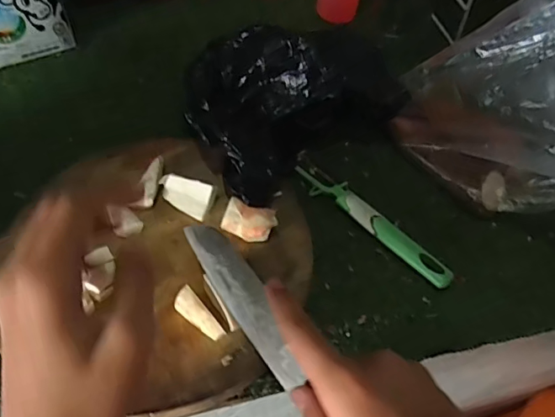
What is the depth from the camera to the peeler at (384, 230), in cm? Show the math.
Edges: (296, 165), (452, 280)
True size across the line of sight ≈ 16.5 cm
Size in pixels = sqrt((452 - 296)^2 + (280 - 165)^2) = 194 px
Focal length ≈ 490 px
Distance from the camera = focal length * true size / size in pixels = 490 * 16.5 / 194 = 41.7 cm
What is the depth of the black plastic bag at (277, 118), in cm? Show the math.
Edges: (221, 173), (381, 56)
True size across the line of sight ≈ 17.5 cm
Size in pixels = sqrt((381 - 221)^2 + (173 - 56)^2) = 198 px
Distance from the camera = focal length * true size / size in pixels = 490 * 17.5 / 198 = 43.3 cm
